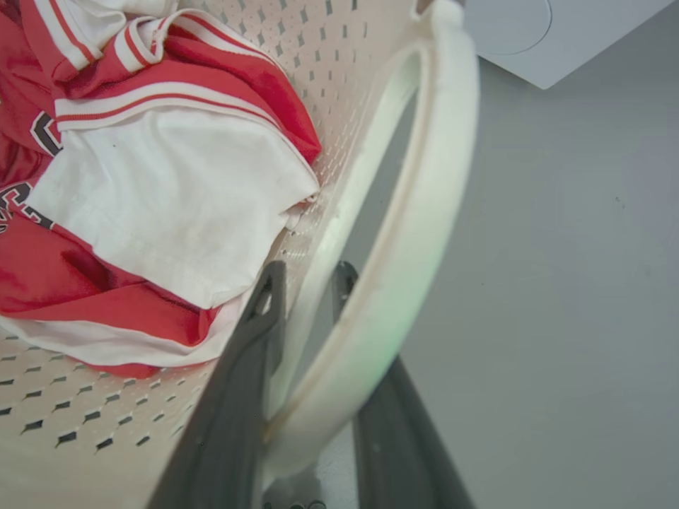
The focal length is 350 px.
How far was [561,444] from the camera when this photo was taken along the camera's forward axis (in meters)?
0.33

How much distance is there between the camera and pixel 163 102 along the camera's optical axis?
208mm

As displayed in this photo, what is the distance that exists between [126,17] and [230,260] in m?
0.18

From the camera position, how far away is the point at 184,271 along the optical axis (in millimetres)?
210

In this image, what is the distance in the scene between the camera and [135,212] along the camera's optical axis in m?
0.20

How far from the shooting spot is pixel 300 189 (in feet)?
0.71

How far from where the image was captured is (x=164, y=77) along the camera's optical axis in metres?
0.21

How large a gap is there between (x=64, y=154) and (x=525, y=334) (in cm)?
39.0

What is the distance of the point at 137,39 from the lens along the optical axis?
210 mm

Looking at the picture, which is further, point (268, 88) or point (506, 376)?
point (506, 376)

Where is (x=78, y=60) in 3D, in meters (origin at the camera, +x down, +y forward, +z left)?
(-0.126, 0.201, 0.167)

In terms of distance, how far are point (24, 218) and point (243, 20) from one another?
0.19 meters

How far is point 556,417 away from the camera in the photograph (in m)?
0.33

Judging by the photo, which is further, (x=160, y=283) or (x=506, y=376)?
(x=506, y=376)

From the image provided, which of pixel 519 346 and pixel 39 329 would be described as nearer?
pixel 39 329

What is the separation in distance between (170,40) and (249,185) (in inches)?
4.46

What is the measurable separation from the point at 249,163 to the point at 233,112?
3.3 centimetres

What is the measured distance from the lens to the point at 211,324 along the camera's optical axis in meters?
0.21

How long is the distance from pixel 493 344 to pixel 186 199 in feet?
0.93

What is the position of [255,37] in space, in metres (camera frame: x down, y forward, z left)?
(-0.149, 0.231, 0.058)

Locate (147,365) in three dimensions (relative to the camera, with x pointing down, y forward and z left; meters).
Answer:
(0.065, 0.193, 0.113)
